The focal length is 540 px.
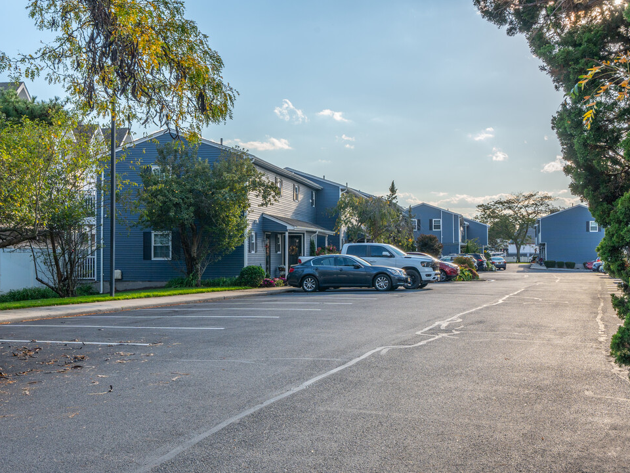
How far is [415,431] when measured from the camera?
4951 millimetres

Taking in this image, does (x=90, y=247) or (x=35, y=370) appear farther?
(x=90, y=247)

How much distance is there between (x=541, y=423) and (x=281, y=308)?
1072cm

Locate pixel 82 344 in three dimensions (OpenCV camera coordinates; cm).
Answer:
(-424, 197, 990)

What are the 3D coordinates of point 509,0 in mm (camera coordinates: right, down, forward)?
(2721, -3297, 7468)

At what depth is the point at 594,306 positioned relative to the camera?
16.4 m

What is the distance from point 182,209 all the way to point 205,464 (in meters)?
20.3

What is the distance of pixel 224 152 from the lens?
26.0 m

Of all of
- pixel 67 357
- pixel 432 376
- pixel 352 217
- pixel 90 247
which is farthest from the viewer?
pixel 352 217

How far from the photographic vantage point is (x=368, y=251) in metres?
25.5

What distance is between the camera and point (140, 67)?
9.74 m

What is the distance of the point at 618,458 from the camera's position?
14.3 feet

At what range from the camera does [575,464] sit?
13.9ft

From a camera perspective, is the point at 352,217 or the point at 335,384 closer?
the point at 335,384

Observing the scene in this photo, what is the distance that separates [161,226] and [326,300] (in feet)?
33.6

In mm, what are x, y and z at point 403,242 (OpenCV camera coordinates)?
(6370, 403, 38382)

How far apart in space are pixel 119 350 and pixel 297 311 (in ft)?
20.2

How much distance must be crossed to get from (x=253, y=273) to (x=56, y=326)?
13056mm

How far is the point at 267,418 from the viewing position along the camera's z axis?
17.4 ft

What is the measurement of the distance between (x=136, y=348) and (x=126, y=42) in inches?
207

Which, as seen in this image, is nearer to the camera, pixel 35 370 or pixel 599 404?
pixel 599 404

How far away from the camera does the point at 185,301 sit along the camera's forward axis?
1878 centimetres

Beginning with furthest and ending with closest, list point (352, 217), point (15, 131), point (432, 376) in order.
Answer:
point (352, 217) → point (15, 131) → point (432, 376)
